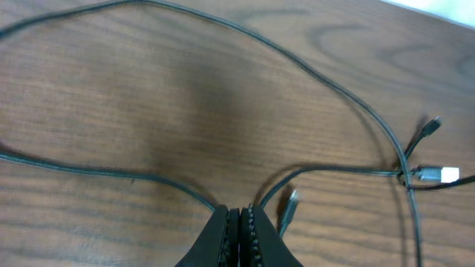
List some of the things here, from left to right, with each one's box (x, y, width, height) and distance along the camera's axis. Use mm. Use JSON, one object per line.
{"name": "black cable", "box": [0, 148, 215, 64], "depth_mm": 162}
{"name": "black cable", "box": [260, 165, 141, 42], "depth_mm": 239}
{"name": "black cable", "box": [404, 117, 37, 42], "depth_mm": 285}
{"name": "black cable", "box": [410, 175, 65, 16], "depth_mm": 272}
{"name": "white cable connector", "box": [416, 166, 43, 17], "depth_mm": 236}
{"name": "black USB connector", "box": [420, 116, 22, 21], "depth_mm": 285}

